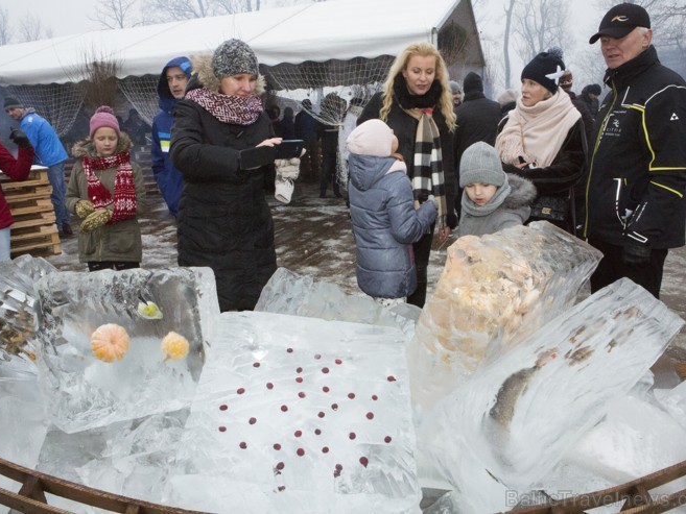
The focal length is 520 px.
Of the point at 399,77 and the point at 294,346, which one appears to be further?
the point at 399,77

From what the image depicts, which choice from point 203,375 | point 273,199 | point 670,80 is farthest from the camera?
point 273,199

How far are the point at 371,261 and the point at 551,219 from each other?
94cm

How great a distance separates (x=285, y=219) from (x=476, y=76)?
3114mm

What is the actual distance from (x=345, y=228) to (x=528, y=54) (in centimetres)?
4115

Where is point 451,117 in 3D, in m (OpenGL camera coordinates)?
(0.58, 0.74, -2.72)

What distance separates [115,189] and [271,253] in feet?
4.03

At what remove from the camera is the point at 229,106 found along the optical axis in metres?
2.06

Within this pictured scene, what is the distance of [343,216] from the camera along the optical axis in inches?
282

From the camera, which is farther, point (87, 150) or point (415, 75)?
point (87, 150)

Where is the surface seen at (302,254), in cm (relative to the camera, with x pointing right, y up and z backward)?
(-41, 2, -522)

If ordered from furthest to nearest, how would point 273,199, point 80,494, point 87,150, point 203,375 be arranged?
point 273,199
point 87,150
point 203,375
point 80,494

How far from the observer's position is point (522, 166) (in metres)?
2.50

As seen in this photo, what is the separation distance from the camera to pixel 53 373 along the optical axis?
955 mm

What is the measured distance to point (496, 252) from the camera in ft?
3.13

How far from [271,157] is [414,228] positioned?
0.69 metres

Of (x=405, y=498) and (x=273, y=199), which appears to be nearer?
(x=405, y=498)

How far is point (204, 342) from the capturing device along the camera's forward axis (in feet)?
3.34

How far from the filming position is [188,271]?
41.2 inches

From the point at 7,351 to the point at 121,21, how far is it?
3772cm

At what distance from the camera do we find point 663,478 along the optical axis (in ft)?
2.09

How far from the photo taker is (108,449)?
0.94 m

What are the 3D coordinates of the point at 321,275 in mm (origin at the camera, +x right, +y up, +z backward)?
(-190, -164, -4505)
